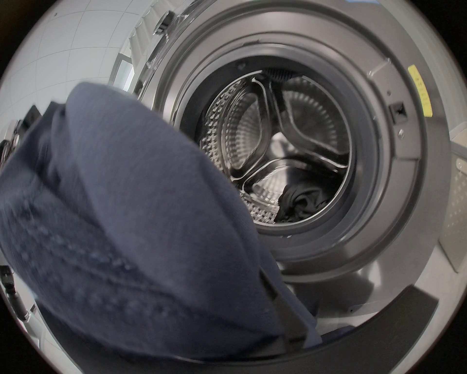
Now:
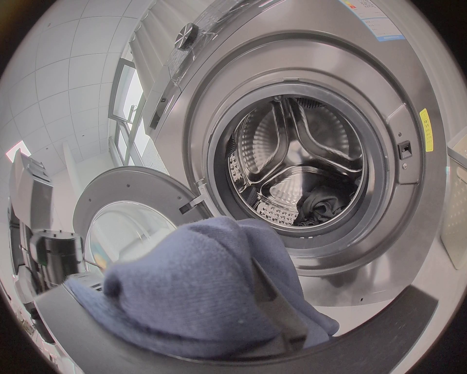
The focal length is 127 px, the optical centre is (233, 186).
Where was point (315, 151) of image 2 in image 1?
[300, 143]
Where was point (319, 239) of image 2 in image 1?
[300, 237]
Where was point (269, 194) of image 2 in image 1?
[252, 191]
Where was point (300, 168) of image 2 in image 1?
[284, 162]
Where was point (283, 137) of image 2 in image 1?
[266, 128]
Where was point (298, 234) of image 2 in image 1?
[277, 232]
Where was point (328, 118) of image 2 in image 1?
[314, 110]
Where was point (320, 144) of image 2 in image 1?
[305, 136]
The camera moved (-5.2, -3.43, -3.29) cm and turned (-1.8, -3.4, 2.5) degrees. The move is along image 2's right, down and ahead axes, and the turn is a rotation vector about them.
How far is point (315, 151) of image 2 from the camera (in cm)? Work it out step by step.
Match in image 1: (300, 143)
Lens distortion: too large to triangulate
Depth by eye ~ 37.2 cm
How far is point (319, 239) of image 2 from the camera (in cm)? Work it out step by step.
Match in image 1: (300, 237)
Lens distortion: too large to triangulate
Depth by eye ~ 22.9 cm
